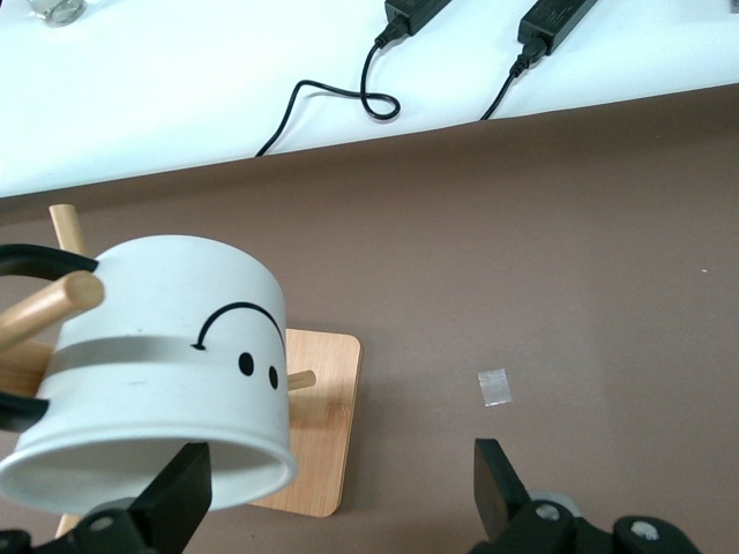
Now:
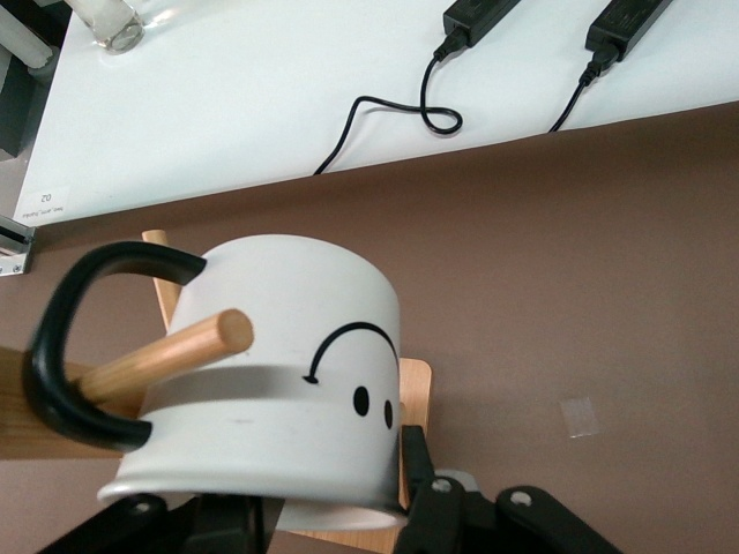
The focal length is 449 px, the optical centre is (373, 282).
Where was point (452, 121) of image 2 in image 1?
[390, 107]
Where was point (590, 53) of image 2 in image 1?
[521, 46]
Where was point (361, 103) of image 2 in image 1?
[303, 87]
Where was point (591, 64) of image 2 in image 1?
[521, 56]
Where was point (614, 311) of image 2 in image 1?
[531, 289]
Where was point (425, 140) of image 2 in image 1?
[364, 125]
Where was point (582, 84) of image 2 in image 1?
[512, 76]
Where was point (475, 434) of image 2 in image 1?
[399, 404]
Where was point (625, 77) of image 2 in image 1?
[552, 71]
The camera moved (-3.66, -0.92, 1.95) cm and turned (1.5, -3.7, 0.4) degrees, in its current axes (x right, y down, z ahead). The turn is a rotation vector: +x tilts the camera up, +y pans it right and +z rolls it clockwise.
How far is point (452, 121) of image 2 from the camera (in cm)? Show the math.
Same point in image 1: (390, 107)
Lens distortion: small
Without the rotation = (390, 107) rotated by (-1.5, 3.7, -0.4) degrees = (418, 119)
Disparity in x = 418 - 452 = -34 px
Pixels from centre = 418 - 373 = 45 px
Depth = (focal length * move right - pixels from centre * move ahead) / disparity = (449 * (-3.66) - 45 * 1.95) / (-34) = (-1643.34 - 87.75) / (-34) = -1731.09 / (-34) = 50.9 cm
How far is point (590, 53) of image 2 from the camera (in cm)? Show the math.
Same point in image 1: (521, 46)
Lens distortion: small
Without the rotation = (521, 46) rotated by (-1.5, 3.7, -0.4) degrees = (550, 54)
Disparity in x = 550 - 590 = -40 px
Pixels from centre = 550 - 373 = 177 px
Depth = (focal length * move right - pixels from centre * move ahead) / disparity = (449 * (-3.66) - 177 * 1.95) / (-40) = (-1643.34 - 345.15) / (-40) = -1988.49 / (-40) = 49.7 cm
